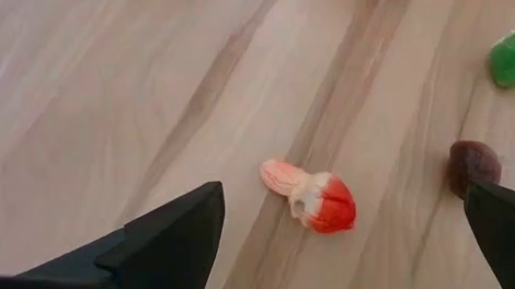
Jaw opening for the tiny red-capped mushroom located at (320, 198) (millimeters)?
Roughly 19 millimeters.
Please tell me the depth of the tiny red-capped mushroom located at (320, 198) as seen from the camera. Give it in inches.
That's 5.2 inches.
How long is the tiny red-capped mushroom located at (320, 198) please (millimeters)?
Looks like 35 millimeters.
